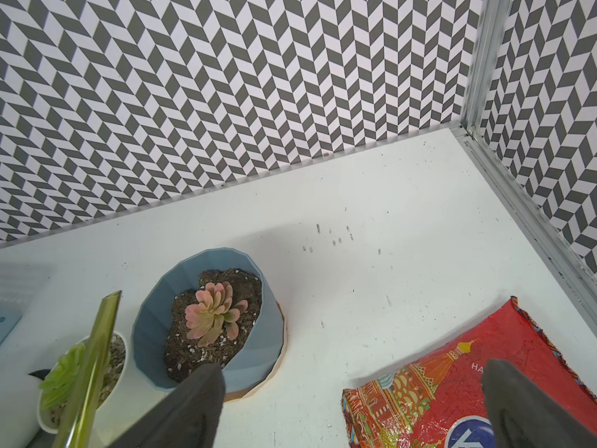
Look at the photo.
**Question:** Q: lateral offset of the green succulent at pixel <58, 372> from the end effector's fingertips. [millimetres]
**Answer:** left: 277 millimetres

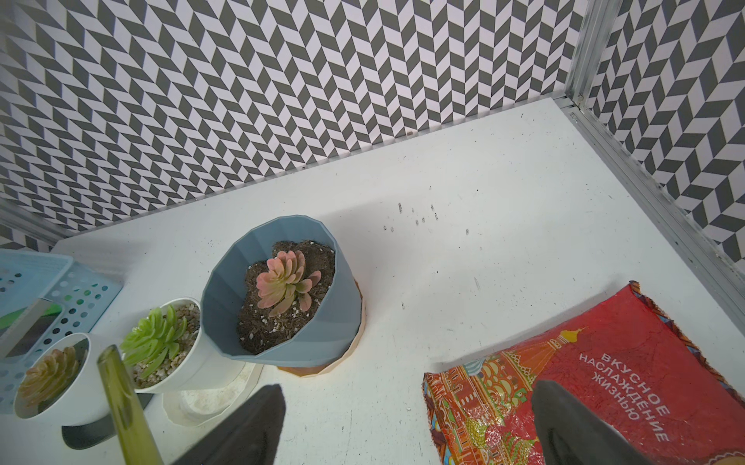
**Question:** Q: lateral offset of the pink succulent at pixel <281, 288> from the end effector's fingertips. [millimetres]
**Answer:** left: 101 millimetres

